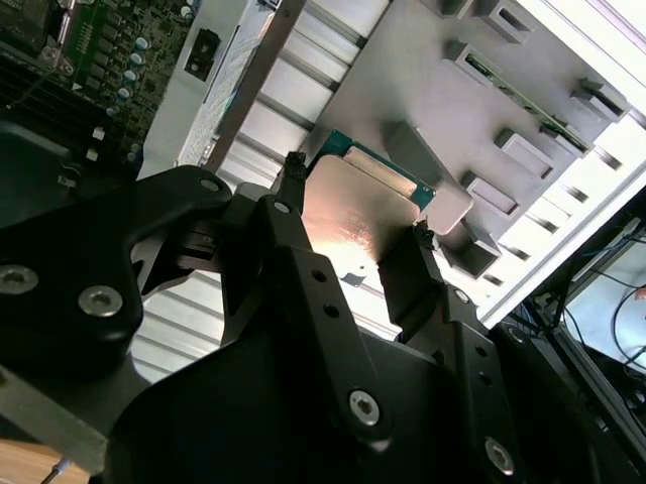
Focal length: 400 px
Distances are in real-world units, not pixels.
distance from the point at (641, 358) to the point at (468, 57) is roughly 1773 millimeters
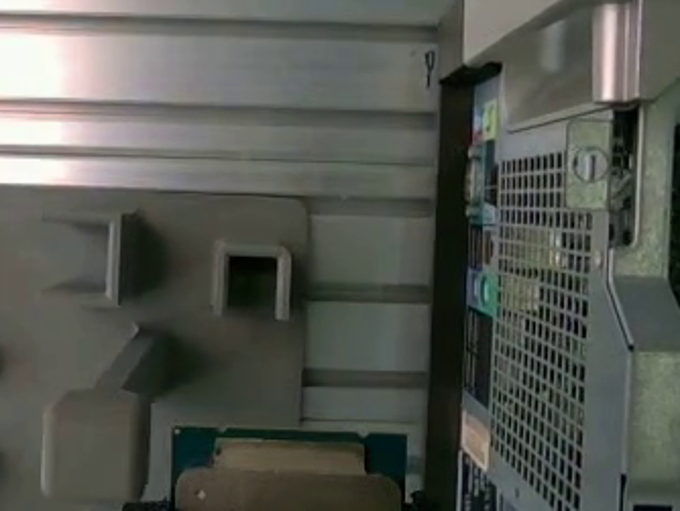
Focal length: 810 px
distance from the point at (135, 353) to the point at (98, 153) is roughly 106 millimeters
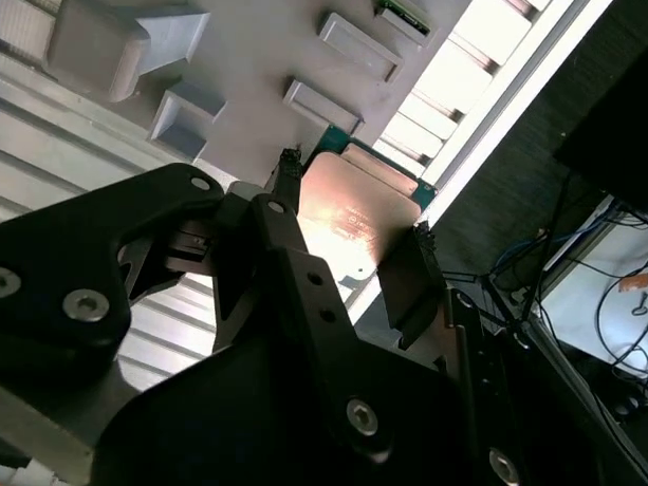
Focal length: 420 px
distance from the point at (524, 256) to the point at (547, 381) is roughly 1316 millimeters
